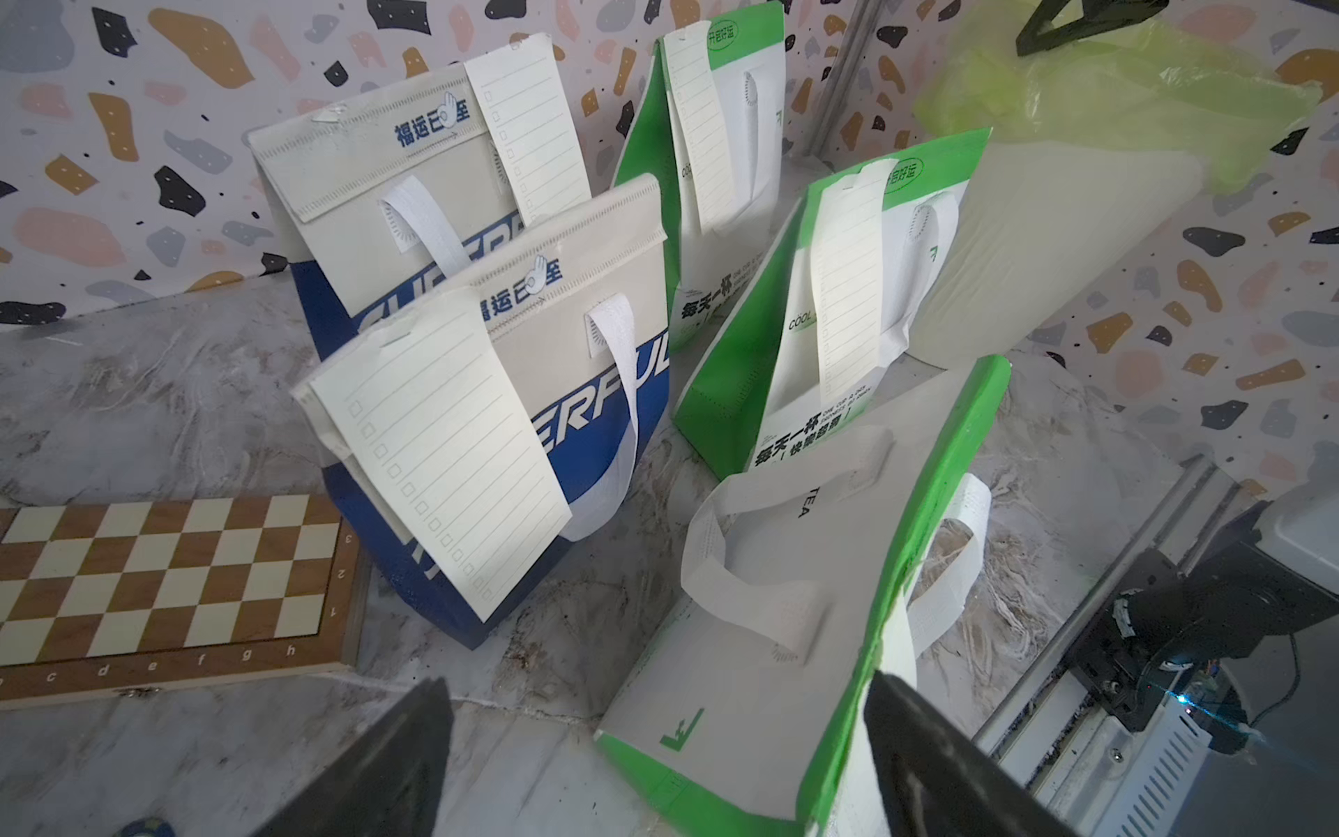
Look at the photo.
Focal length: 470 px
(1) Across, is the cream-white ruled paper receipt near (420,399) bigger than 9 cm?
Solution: No
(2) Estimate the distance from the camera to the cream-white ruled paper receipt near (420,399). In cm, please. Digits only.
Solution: 17.9
